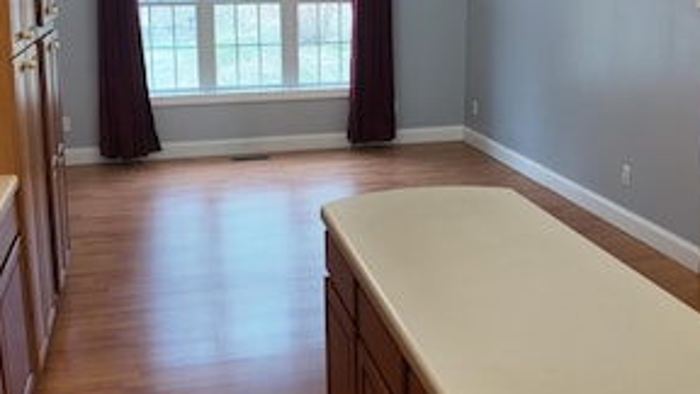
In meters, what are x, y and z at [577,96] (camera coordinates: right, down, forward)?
(1.52, -0.67, 5.65)

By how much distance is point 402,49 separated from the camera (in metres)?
7.43

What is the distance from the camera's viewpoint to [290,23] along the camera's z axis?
7318mm

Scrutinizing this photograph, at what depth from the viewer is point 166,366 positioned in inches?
146

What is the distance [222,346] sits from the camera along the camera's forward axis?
3.88 meters

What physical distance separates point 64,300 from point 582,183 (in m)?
3.29

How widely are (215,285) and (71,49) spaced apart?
313cm

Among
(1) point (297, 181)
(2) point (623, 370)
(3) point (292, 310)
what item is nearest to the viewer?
(2) point (623, 370)

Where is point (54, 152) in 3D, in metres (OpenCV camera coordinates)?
(-1.41, -0.22, 4.19)

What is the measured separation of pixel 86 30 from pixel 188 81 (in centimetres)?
92

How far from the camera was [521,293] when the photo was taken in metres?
1.97

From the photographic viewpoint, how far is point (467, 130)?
302 inches

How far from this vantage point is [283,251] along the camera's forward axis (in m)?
5.01

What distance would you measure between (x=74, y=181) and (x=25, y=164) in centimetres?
337

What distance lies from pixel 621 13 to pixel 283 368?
116 inches

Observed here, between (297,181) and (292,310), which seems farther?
(297,181)

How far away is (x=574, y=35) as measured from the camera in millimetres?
5598

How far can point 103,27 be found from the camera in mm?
6703

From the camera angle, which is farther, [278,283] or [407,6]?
[407,6]

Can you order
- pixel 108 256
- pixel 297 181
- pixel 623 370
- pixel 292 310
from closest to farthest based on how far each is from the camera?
pixel 623 370, pixel 292 310, pixel 108 256, pixel 297 181

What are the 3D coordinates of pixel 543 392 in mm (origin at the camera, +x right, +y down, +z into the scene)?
(342, 343, 1541)

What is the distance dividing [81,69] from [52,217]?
3.02 meters

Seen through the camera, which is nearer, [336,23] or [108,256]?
[108,256]
